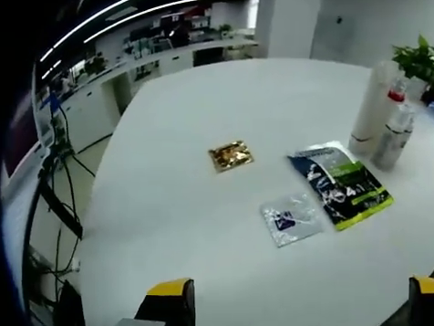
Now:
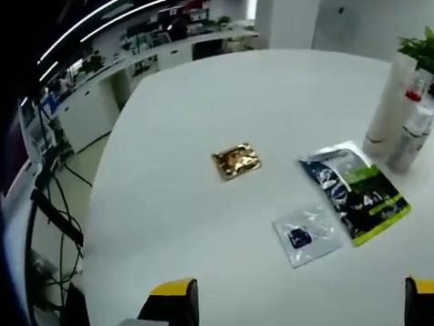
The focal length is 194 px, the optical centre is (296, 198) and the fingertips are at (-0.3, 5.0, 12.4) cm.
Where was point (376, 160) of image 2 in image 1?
[361, 157]
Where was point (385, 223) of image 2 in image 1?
[367, 212]
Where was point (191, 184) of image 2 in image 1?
[188, 175]
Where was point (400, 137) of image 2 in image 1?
[383, 135]
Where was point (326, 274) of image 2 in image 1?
[309, 255]
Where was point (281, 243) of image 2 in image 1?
[267, 225]
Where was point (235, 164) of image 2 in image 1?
[229, 158]
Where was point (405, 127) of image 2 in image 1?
[387, 125]
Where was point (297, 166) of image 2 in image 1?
[286, 161]
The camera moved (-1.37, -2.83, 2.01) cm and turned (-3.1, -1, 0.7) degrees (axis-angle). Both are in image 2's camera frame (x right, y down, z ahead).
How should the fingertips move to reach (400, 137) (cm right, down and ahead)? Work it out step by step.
Same point in image 1: (383, 135)
Lens distortion: too large to triangulate
Depth by eye ≈ 25.8 cm
Right of the camera ≈ 16.1 cm
Down from the camera ≈ -9.5 cm
Offset = (right, down, depth) - fingertips = (16.1, -9.5, 25.8) - (-0.3, 5.0, 12.4) = (16.4, -14.5, 13.4) cm
If I closed now, would that point be between the fingertips? no
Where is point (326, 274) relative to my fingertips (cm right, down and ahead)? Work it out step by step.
Same point in image 1: (309, 255)
Lens distortion: too large to triangulate
Depth by eye ≈ 19.4 cm
Right of the camera ≈ 3.2 cm
Down from the camera ≈ 8.1 cm
Offset = (right, down, depth) - fingertips = (3.2, 8.1, 19.4) - (-0.3, 5.0, 12.4) = (3.5, 3.1, 7.0) cm
If I closed now, would that point be between the fingertips? no
